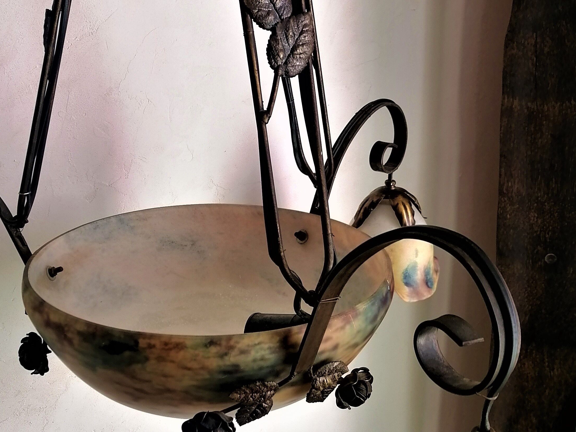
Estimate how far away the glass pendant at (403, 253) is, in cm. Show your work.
Endpoints: (370, 192), (434, 292)
Actual size: about 15.4 cm
Apparent size = sqrt((434 - 370)^2 + (292 - 192)^2) = 119 px
Focal length: about 790 px
Distance from the camera = focal length * actual size / apparent size = 790 * 15.4 / 119 = 102.2 cm
